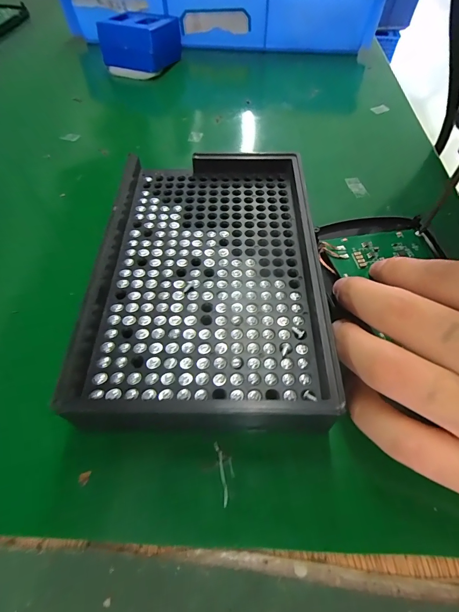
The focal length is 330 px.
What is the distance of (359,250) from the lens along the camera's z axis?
6.33 inches

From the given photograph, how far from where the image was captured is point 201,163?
17.6 centimetres

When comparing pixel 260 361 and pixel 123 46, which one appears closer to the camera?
pixel 260 361

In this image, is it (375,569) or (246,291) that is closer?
(375,569)

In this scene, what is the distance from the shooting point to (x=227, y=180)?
7.07 inches

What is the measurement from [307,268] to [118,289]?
0.081m

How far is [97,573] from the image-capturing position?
0.319ft

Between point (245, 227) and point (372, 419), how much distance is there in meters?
0.098

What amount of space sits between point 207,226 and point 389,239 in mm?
91

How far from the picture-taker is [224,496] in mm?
109

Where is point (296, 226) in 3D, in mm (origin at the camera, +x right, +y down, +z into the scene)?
(32, -38, 159)

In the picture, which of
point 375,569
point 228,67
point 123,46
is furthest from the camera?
point 228,67

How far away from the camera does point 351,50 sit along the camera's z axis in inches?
11.99

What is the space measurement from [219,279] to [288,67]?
29.0 cm

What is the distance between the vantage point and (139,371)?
118 millimetres

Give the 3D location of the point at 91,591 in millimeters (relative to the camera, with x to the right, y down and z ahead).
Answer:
(-39, 81, 94)

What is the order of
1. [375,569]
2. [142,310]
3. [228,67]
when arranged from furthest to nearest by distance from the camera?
[228,67] → [142,310] → [375,569]

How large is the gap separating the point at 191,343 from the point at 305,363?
42 millimetres

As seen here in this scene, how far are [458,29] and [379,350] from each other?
6.85 inches

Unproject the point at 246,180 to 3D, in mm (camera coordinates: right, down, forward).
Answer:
(9, -68, 179)

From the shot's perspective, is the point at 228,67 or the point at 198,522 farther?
the point at 228,67

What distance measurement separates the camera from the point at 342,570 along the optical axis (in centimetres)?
9.8

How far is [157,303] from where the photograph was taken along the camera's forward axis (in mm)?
134
